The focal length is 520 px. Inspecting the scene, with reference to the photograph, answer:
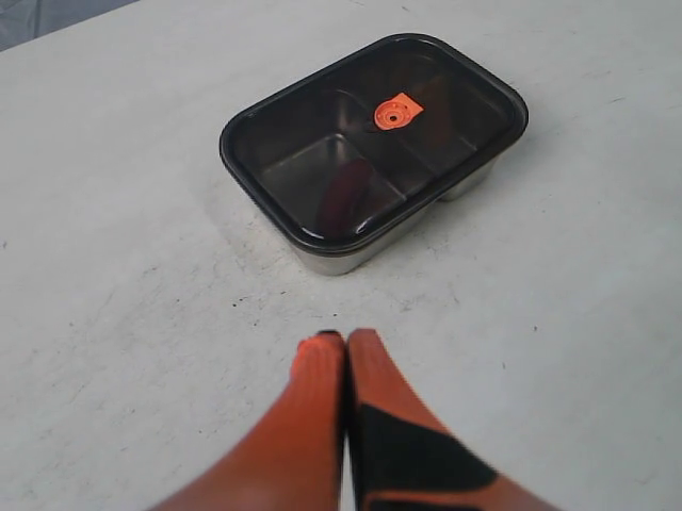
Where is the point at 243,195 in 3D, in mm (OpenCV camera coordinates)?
(-81, -31, 443)

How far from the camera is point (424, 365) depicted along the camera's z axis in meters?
0.368

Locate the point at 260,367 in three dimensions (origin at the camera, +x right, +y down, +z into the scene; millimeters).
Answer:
(-55, 95, 365)

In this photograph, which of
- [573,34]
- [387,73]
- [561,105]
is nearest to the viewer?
[387,73]

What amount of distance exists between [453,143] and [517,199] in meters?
0.077

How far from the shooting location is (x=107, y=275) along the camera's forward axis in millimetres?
401

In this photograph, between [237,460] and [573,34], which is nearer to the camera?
[237,460]

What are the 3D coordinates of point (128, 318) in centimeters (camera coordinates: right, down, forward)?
(-15.3, 6.3, 38.3)

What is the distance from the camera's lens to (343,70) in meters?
0.443

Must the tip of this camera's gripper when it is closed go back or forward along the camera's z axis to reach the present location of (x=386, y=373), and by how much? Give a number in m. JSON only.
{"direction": "back", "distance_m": 0.025}

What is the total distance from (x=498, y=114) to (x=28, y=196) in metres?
0.389

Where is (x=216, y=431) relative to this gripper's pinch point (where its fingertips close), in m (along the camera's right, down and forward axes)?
(-0.081, 0.098, 0.223)

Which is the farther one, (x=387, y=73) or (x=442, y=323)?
(x=387, y=73)

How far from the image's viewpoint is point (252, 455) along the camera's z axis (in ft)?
0.232

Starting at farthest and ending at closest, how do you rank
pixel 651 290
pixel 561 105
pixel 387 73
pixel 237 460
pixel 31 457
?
pixel 561 105, pixel 387 73, pixel 651 290, pixel 31 457, pixel 237 460

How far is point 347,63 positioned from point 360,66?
0.038ft

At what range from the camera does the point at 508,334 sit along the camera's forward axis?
14.95 inches

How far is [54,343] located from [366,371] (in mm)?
348

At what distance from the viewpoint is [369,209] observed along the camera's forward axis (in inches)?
16.56

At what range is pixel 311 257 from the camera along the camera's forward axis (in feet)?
1.206

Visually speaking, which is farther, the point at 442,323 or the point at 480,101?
the point at 480,101

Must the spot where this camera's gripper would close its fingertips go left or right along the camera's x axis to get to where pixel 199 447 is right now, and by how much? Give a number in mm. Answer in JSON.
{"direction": "left", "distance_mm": 91}

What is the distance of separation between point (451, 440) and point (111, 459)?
1.062 ft

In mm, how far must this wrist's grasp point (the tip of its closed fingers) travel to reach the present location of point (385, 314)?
271

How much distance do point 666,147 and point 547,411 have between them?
0.280 m

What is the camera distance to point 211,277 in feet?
1.318

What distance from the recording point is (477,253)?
0.416m
